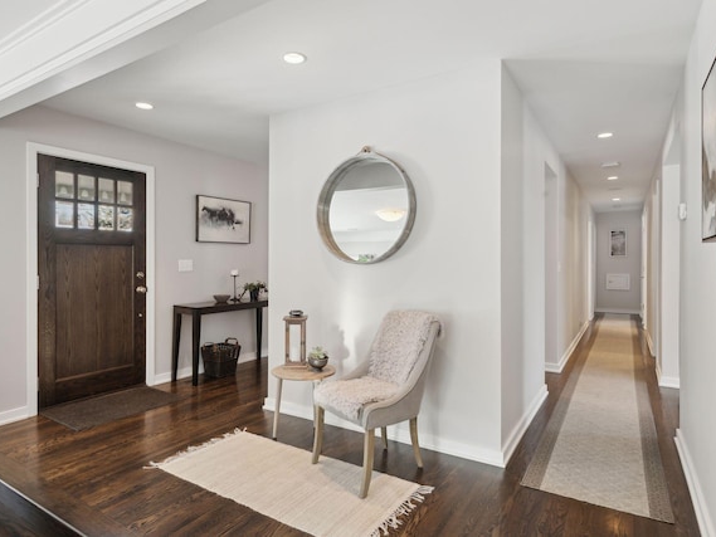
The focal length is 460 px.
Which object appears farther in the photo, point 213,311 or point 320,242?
point 213,311

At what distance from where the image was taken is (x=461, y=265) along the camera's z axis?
2799 millimetres

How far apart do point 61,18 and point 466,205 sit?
231 cm

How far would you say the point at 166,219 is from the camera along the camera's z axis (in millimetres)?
4383

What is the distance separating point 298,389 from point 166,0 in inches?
104

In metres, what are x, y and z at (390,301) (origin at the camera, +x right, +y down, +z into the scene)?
(0.22, 0.22, 3.07)

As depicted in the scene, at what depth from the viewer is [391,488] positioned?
7.73ft

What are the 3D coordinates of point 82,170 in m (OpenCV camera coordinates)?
(-2.29, -0.81, 3.74)

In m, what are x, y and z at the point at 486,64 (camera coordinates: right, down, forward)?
(0.75, -1.19, 2.69)

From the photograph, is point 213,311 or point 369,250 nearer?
point 369,250

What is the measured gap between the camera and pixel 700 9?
7.02 ft

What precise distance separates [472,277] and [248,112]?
2.14 meters

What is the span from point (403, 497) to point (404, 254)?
1.43 m

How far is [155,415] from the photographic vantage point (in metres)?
3.42

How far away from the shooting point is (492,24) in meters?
2.26

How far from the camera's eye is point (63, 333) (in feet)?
12.0

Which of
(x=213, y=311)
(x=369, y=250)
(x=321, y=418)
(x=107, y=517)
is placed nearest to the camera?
(x=107, y=517)

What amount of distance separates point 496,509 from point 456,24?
2.35m

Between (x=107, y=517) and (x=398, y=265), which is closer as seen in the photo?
(x=107, y=517)

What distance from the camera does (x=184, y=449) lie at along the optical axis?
9.22 ft

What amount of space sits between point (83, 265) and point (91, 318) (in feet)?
1.49

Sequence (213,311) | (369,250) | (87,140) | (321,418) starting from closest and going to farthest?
(321,418)
(369,250)
(87,140)
(213,311)

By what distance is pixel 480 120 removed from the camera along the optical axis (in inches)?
107
